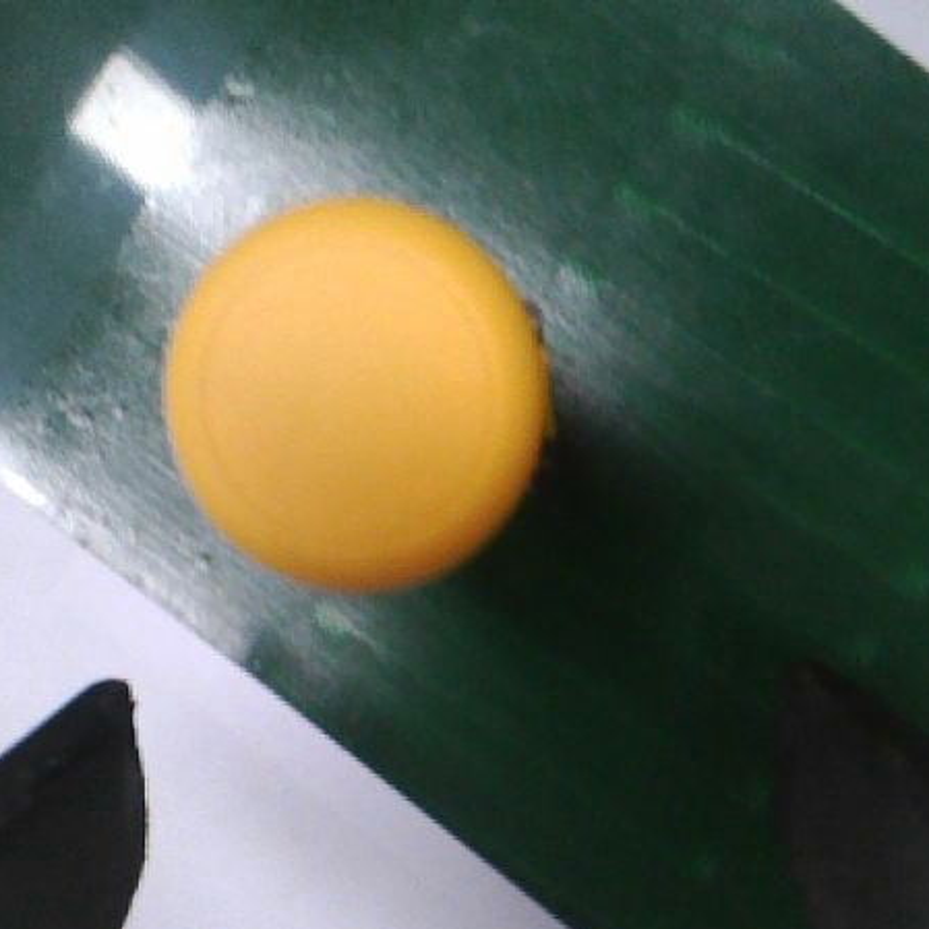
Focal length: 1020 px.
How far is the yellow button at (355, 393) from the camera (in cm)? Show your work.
Real span ≈ 3.5 cm
Edges: (220, 259), (494, 532)
Span in pixels = √((494 − 220)² + (532 − 259)²) = 387 px
Depth = focal length × real span / span in pixels = 1020 × 3.5 / 387 = 9.2 cm
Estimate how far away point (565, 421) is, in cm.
17.4
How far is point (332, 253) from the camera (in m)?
0.088
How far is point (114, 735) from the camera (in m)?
0.103
